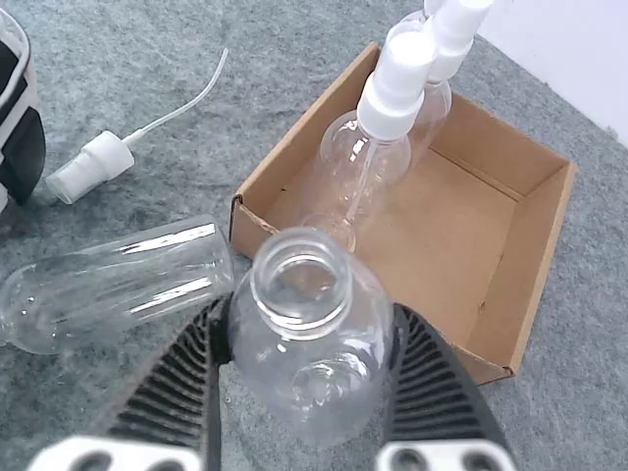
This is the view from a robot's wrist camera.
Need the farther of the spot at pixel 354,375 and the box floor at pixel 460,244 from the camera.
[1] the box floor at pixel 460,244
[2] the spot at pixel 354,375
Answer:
1
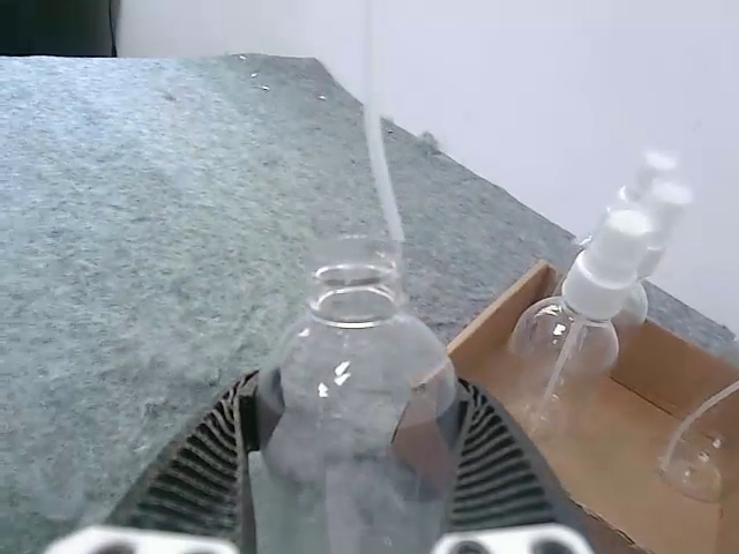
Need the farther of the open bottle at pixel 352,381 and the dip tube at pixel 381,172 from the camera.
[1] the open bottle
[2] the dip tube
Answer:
2
